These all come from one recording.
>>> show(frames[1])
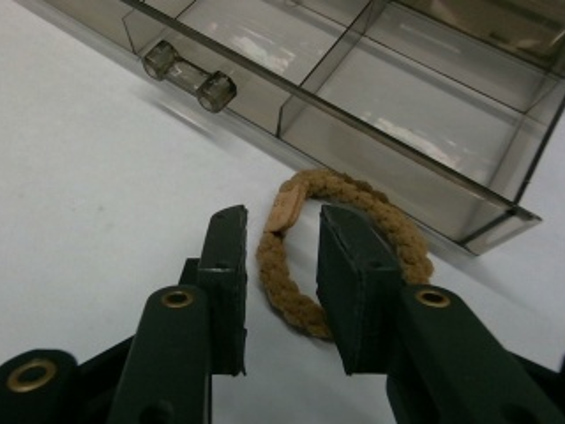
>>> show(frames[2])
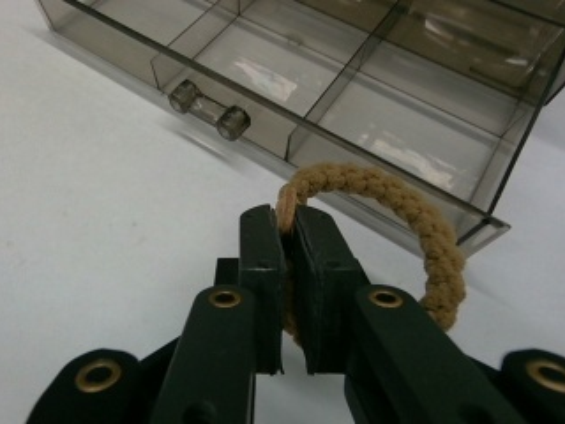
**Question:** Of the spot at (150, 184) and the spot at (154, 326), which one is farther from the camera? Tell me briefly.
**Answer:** The spot at (150, 184).

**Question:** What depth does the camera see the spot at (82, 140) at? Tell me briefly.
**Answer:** Approximately 6 inches.

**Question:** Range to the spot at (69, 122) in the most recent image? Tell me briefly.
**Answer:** 7 inches or so.

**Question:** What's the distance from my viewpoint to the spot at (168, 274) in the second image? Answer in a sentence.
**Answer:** It's about 5 inches away.

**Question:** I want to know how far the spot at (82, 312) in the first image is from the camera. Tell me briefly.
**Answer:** Approximately 4 inches.

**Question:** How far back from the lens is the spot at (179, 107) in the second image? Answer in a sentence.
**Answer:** That's 6 inches.

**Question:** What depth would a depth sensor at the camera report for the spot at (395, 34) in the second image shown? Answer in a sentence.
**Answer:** The depth is 8 inches.

